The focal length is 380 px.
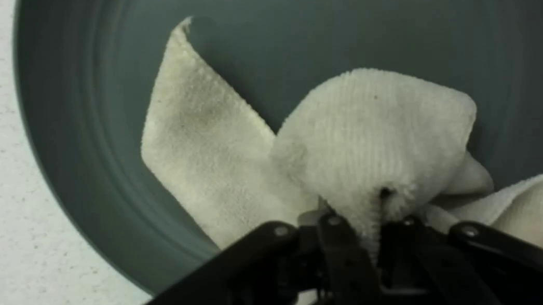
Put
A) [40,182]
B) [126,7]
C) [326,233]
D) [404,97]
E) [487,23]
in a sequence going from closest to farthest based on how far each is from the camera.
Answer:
[326,233] → [404,97] → [487,23] → [126,7] → [40,182]

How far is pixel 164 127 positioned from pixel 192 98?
20 mm

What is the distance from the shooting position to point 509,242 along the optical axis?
11.2 cm

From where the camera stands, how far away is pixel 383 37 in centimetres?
18.8

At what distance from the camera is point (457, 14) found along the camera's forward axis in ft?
0.588

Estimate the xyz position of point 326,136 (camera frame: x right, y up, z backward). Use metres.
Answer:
(0.021, 0.006, -0.146)

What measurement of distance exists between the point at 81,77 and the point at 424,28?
17.8 centimetres

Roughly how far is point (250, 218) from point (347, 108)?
0.245 ft

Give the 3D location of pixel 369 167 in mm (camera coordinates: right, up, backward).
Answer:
(35, -5, -134)

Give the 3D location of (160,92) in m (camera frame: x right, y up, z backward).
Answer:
(-0.053, 0.029, -0.182)

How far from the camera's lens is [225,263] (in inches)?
4.11

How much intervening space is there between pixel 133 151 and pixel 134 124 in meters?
0.015

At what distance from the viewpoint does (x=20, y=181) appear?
9.54 inches

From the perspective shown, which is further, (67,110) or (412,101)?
(67,110)

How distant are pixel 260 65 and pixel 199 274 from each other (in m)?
0.127

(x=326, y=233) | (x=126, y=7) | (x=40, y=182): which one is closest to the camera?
(x=326, y=233)

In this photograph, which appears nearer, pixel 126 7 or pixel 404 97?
pixel 404 97

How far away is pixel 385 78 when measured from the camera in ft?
0.525

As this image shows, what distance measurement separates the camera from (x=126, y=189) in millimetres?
214

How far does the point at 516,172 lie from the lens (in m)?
0.191

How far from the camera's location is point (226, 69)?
7.97 inches

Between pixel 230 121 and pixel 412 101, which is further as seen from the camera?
pixel 230 121

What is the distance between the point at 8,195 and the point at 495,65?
0.960ft
